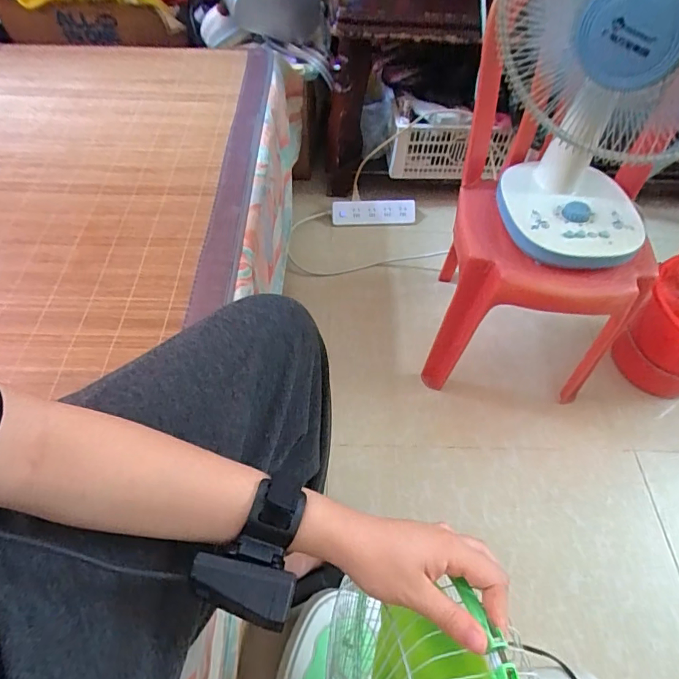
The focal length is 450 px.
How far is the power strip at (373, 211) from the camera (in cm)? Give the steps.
Edges: (332, 213), (415, 212)
Physical size ≈ 22.8 cm
Size in pixels = √((415 − 332)² + (213 − 212)²) = 83 px
Distance from the camera = focal length × physical size / size in pixels = 450 × 22.8 / 83 = 123.6 cm
